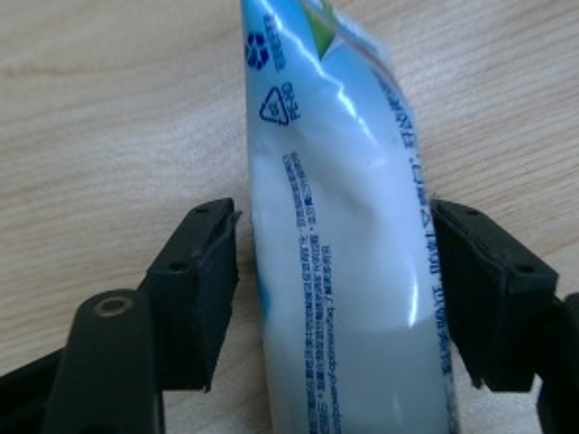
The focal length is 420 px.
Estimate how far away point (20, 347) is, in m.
0.12
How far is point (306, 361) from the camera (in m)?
0.07
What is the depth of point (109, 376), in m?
0.05
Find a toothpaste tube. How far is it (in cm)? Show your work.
Position in the image: (357, 338)
Opposite edges: (252, 216), (426, 198)
Size in the image = sqrt((426 - 252)**2 + (216 - 198)**2) = 175 px
Physical size ~ 3.1 cm
Depth = focal length * physical size / size in the image = 420 * 3.1 / 175 = 7.4 cm
